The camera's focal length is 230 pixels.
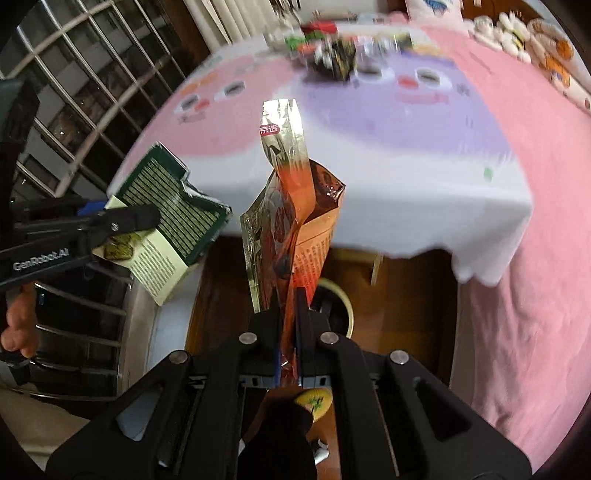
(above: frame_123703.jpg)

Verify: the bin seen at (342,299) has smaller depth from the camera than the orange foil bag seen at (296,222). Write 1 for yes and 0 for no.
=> 0
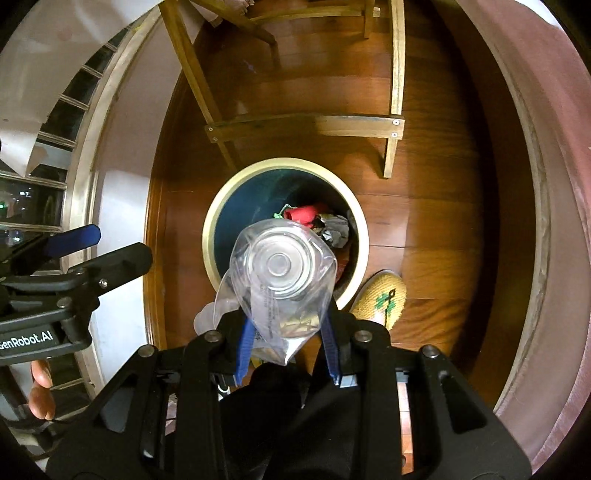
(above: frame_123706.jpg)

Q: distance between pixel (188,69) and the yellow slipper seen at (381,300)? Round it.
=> 25 inches
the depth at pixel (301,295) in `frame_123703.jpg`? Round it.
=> 4 inches
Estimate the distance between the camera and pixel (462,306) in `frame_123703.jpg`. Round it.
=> 15 inches
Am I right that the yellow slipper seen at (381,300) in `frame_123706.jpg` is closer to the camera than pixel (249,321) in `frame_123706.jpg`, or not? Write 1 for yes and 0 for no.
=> 0
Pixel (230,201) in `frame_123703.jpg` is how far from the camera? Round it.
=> 10 inches
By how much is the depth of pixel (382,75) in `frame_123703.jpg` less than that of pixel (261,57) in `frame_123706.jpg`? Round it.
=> 14 inches
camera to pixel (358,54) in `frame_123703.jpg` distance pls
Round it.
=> 11 inches
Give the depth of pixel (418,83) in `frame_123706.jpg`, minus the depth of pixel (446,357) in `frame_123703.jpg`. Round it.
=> -3 inches
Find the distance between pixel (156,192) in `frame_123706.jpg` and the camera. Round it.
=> 24 inches
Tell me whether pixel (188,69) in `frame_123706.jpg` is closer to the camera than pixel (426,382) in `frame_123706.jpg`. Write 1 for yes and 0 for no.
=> 0
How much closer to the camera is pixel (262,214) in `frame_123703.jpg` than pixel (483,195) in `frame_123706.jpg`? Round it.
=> 11 inches
